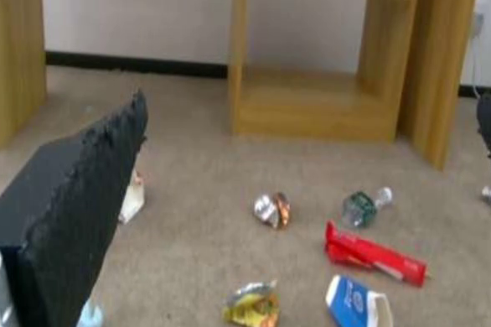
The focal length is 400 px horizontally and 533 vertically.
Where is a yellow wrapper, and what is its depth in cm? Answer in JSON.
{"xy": [252, 307], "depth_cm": 70.2}
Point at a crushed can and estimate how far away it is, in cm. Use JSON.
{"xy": [273, 209], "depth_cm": 93.8}
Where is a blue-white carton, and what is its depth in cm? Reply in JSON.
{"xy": [363, 317], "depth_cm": 69.7}
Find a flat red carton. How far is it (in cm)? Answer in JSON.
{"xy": [373, 254], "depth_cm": 85.0}
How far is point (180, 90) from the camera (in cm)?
155.9
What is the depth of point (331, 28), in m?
1.751
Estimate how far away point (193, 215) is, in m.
0.935
